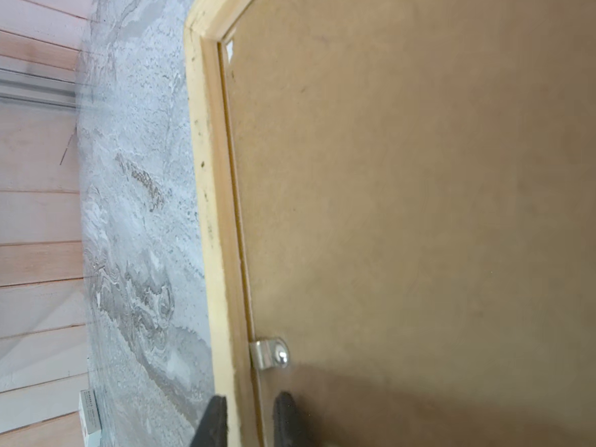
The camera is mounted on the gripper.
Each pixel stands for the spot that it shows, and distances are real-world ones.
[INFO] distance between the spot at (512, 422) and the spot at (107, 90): 34.9 cm.
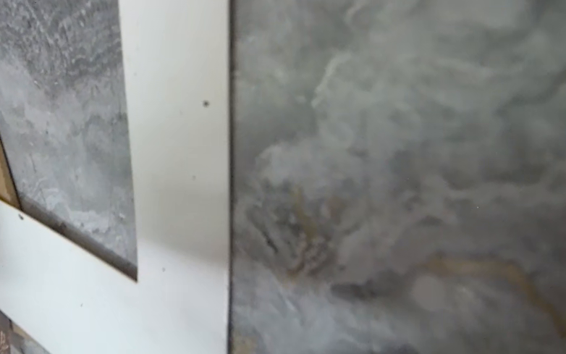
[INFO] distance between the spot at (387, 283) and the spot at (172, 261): 4.6 cm.
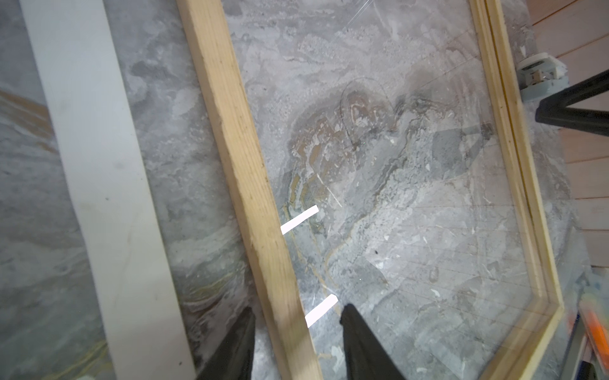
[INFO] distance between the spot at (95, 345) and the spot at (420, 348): 19.8 cm.
